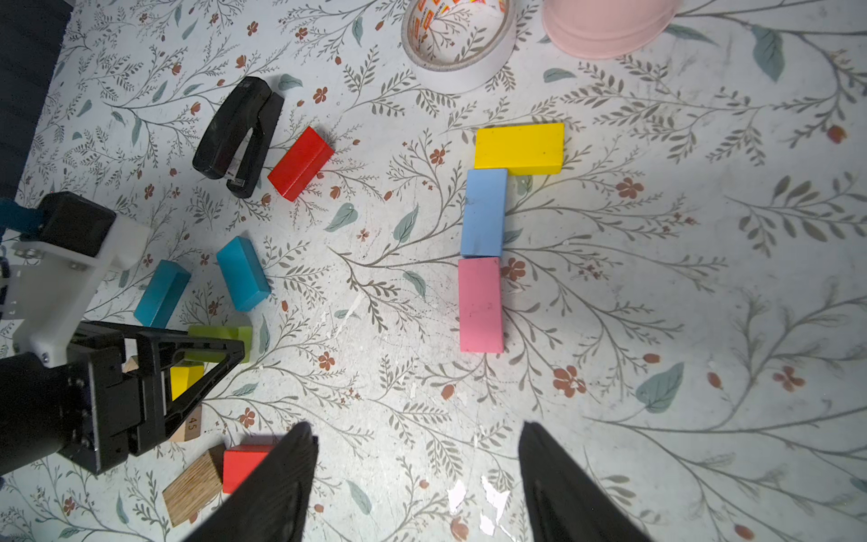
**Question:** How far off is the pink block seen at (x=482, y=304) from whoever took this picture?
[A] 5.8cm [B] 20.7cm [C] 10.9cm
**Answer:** [B] 20.7cm

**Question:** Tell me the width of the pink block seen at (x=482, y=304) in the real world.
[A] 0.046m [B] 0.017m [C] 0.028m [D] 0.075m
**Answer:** [C] 0.028m

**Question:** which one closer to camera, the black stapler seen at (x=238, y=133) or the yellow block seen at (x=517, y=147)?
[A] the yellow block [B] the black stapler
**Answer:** [A] the yellow block

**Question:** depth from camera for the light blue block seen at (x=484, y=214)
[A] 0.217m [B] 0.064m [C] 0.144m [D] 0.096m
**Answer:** [A] 0.217m

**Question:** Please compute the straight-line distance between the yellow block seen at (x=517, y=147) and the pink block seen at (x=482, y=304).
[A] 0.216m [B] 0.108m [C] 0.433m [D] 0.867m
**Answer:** [B] 0.108m

